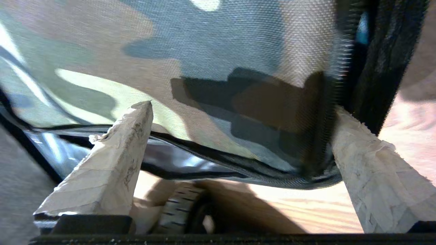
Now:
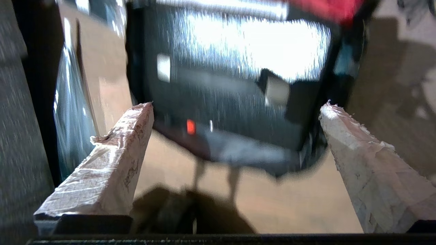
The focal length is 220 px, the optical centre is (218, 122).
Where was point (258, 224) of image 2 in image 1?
[285, 204]
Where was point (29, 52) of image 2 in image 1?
out of view
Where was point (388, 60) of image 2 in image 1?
out of view
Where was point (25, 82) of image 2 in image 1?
out of view
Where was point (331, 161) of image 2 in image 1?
hidden
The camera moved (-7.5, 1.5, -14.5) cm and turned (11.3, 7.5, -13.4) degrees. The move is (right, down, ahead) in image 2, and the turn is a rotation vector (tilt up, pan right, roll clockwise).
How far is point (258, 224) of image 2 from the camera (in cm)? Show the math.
In image 1: (285, 204)
Lens distortion: small
Without the rotation = (285, 204) rotated by (-11.3, -7.5, 13.4) degrees = (233, 266)
Shift in y = 266 - 224 = 42 px
Pixels from centre = 266 - 122 = 144 px
Depth = (focal length * move down - pixels from centre * move ahead) / shift = (220 * 1.5 - 144 * (-14.5)) / 42 = (330 - (-2088)) / 42 = 2418 / 42 = 57.6 cm
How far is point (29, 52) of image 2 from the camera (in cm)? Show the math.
In image 1: out of view, so can't triangulate
Estimated depth: about 55.6 cm
